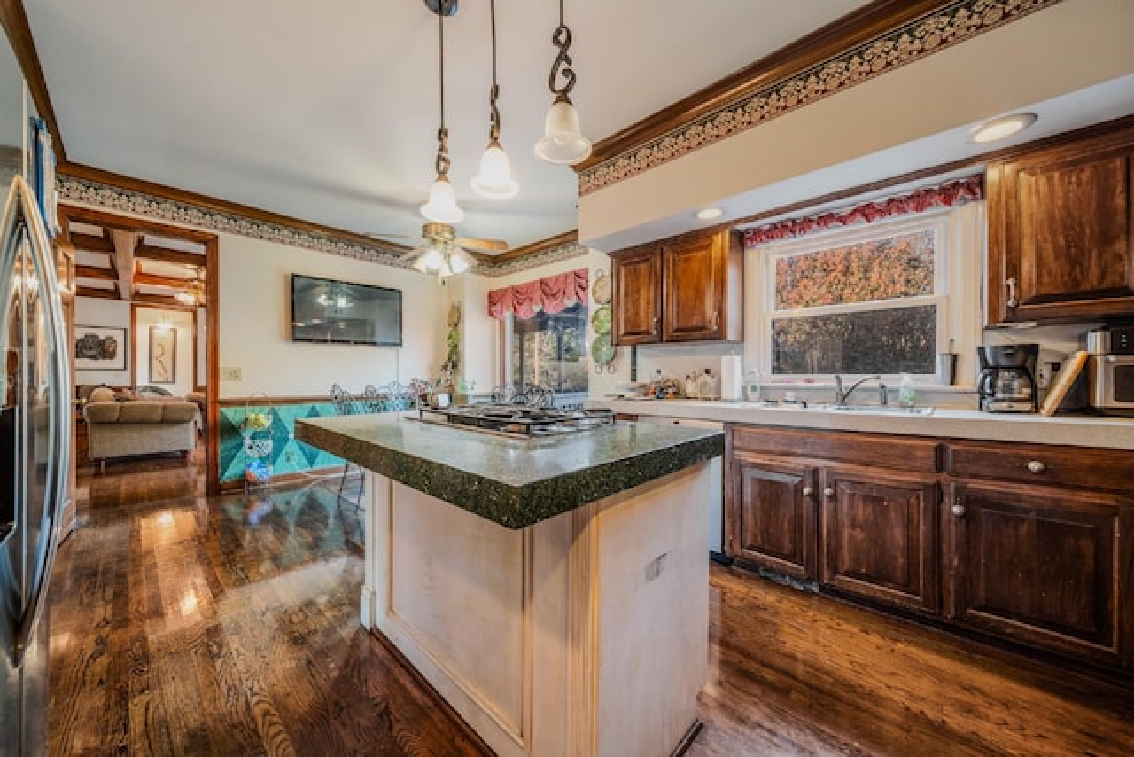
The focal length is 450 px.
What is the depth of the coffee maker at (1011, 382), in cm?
190.3
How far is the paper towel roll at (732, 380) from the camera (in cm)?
288.9
